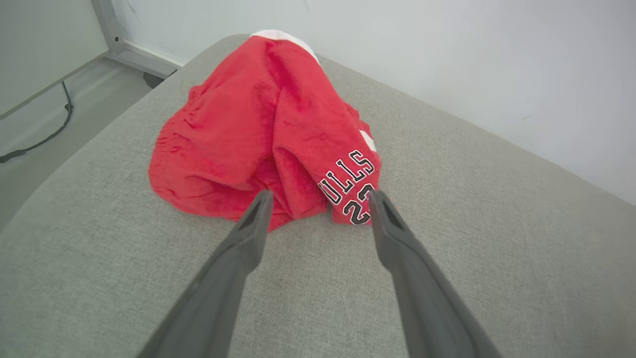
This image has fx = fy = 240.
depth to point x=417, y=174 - 11.4 in
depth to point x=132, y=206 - 8.0 in
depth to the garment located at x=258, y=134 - 6.9 in
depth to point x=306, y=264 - 8.1 in
